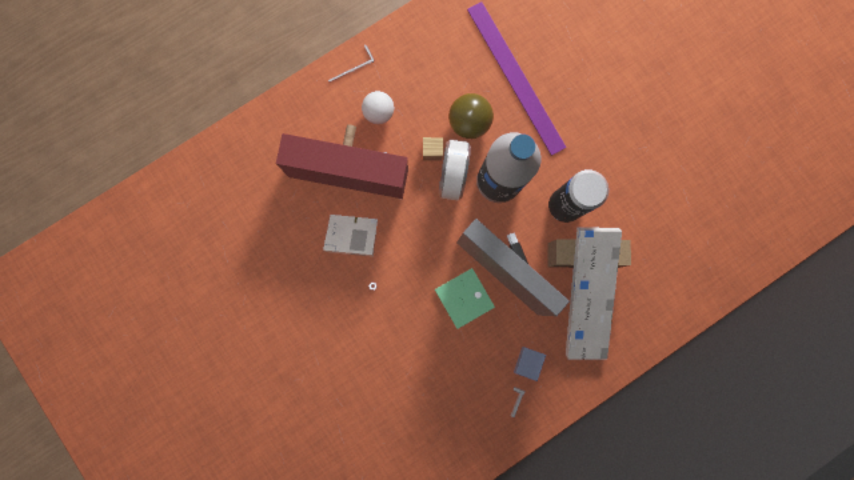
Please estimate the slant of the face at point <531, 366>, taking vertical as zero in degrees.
90

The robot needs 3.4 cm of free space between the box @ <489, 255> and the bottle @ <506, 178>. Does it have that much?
Yes.

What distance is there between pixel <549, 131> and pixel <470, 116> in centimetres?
14.0

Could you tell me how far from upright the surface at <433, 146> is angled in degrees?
90

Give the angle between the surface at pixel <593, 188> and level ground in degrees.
0

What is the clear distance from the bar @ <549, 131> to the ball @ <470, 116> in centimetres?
5.7

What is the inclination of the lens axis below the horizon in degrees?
84

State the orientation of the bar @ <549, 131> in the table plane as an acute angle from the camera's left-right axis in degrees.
61

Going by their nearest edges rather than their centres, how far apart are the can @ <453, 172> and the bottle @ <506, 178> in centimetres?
2.0

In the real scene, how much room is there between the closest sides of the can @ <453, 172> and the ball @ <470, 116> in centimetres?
1.1

